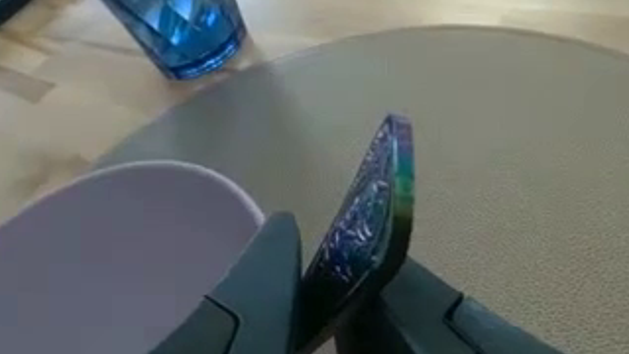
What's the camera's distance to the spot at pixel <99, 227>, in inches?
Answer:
The spot at pixel <99, 227> sits about 9.2 in away.
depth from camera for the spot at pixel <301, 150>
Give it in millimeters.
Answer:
It's about 318 mm away.
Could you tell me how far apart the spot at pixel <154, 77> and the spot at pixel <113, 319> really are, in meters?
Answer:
0.223 m or so.
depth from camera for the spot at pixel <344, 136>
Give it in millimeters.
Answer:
The depth is 313 mm.
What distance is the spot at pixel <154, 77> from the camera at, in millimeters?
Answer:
That's 426 mm.
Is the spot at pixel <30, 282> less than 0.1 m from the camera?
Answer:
No.
